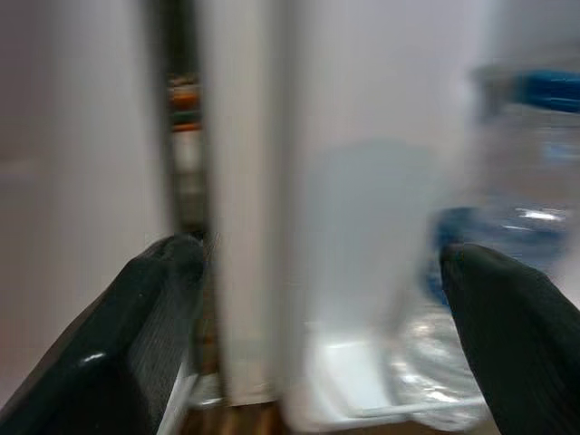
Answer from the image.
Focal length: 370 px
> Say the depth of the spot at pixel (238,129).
22.2 cm
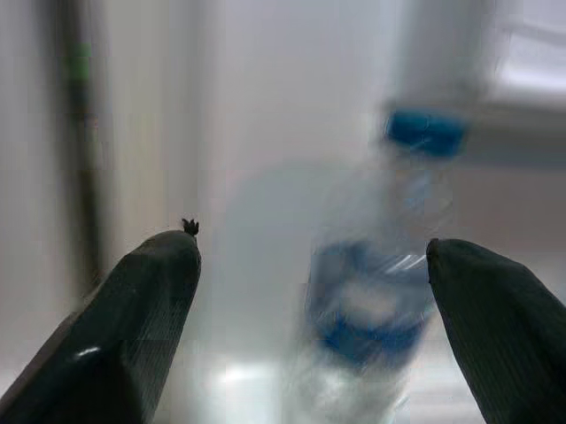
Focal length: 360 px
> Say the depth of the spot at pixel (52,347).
5.8 cm
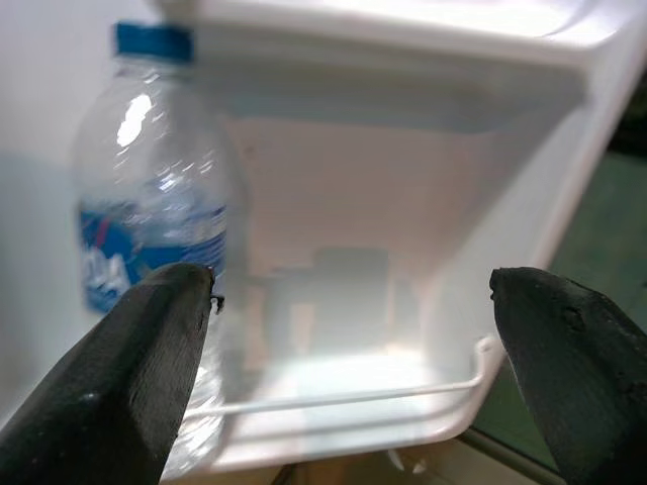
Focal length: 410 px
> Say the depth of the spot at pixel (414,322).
29.6 cm
